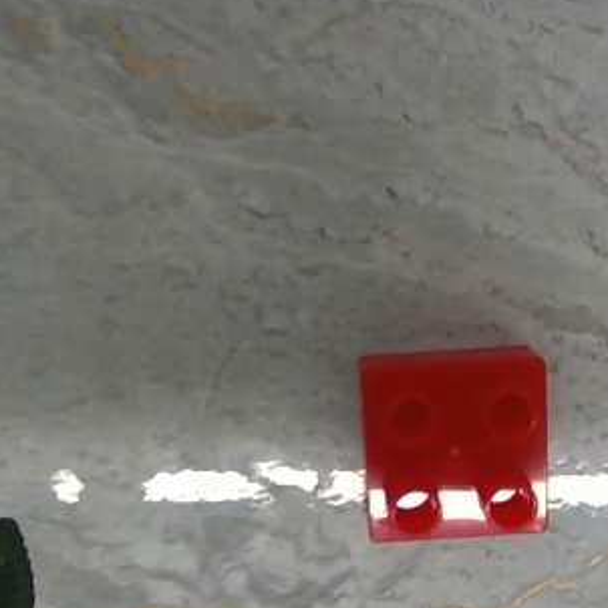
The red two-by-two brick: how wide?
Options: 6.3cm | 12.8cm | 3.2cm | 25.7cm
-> 3.2cm
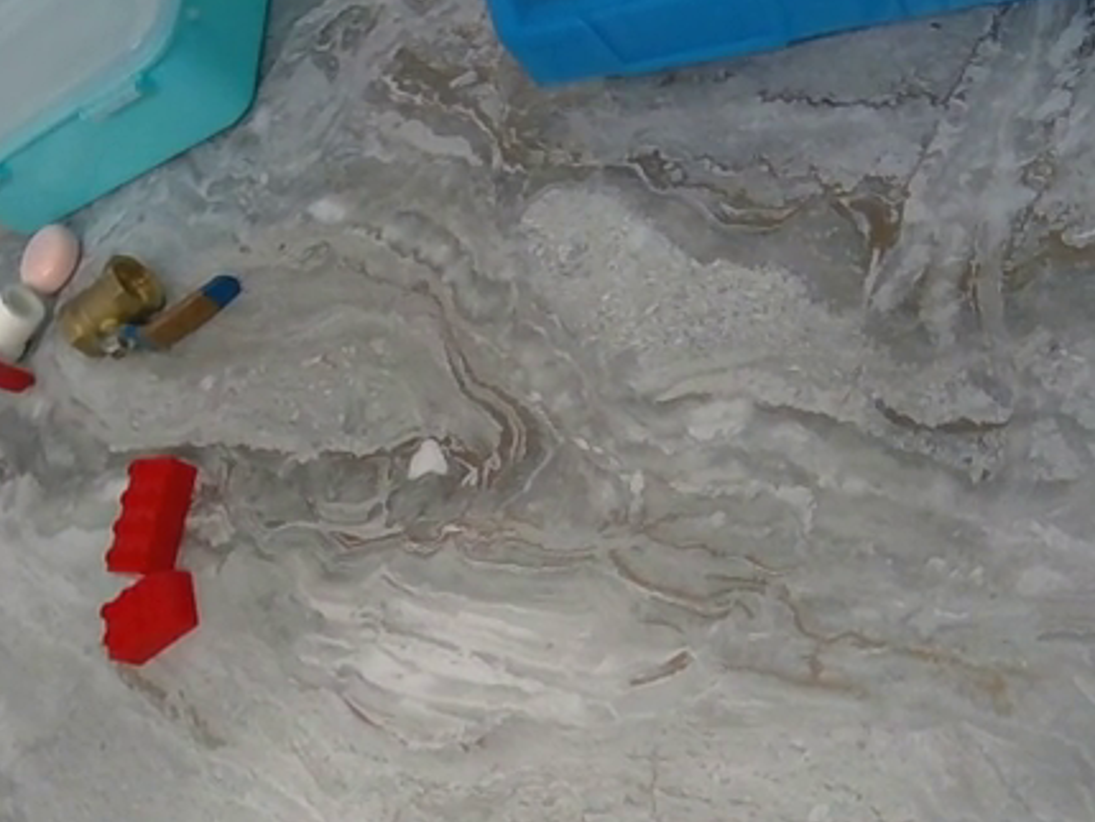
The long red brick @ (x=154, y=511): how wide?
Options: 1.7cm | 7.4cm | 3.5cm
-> 3.5cm
